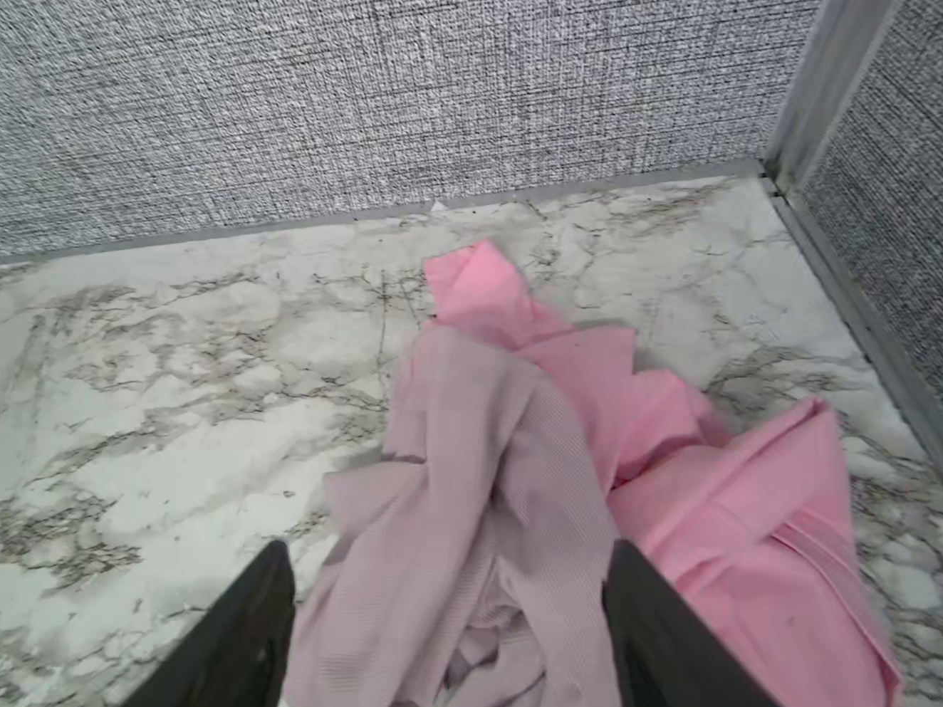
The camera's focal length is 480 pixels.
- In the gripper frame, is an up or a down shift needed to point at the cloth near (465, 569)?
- down
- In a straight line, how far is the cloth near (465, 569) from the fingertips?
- approx. 16.8 cm
